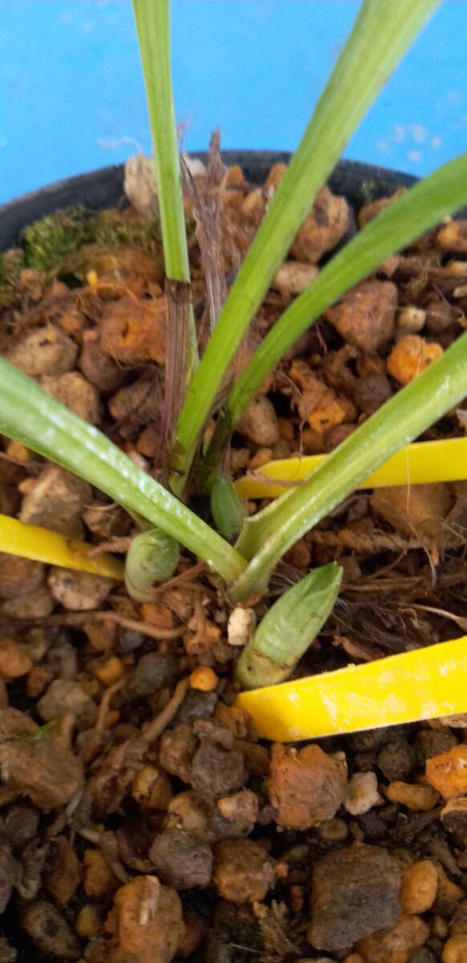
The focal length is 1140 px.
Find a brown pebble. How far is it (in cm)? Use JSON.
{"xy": [352, 896], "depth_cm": 19.6}
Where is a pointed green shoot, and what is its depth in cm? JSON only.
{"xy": [289, 629], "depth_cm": 19.4}
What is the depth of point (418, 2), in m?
0.144
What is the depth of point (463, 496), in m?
0.226
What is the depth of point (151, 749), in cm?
21.1
